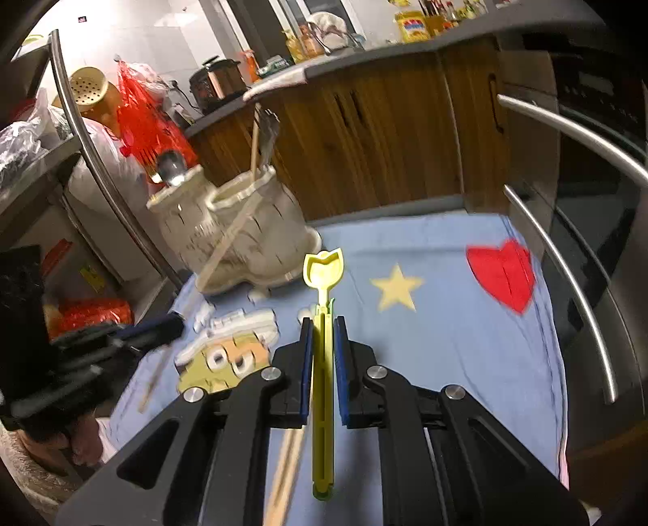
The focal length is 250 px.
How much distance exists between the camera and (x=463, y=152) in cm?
78.9

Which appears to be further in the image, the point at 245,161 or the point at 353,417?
the point at 245,161

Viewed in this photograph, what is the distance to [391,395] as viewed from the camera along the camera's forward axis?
66 millimetres

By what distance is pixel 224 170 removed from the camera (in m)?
1.102

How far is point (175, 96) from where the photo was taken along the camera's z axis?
900 millimetres

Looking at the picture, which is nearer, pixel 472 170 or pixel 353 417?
pixel 353 417

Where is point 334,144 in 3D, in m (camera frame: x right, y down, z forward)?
(0.057, -0.506, 0.952)

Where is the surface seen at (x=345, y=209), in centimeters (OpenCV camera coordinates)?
(11.8, -26.9, 117.0)

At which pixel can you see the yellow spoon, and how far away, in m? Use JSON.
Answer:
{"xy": [324, 279], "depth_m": 0.140}

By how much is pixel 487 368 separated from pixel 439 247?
0.439 feet

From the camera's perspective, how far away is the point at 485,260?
7.78 inches

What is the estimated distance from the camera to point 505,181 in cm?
49.0

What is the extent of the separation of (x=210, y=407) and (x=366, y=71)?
1029 mm

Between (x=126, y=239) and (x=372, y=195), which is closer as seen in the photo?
(x=126, y=239)

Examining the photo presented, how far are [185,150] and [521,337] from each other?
113.6 centimetres

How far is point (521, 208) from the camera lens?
0.372 meters

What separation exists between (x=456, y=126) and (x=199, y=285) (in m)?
1.020

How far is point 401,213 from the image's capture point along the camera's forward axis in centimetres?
113.4
